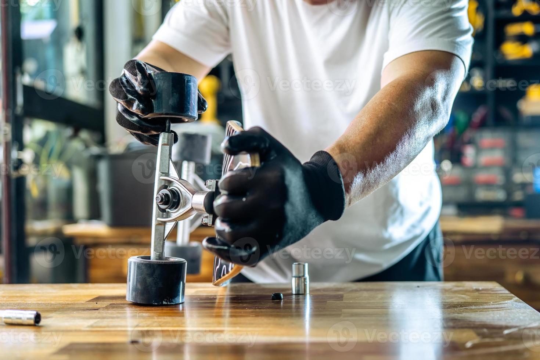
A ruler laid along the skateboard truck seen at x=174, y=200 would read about 28 cm.
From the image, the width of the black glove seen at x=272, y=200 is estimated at 13 cm.
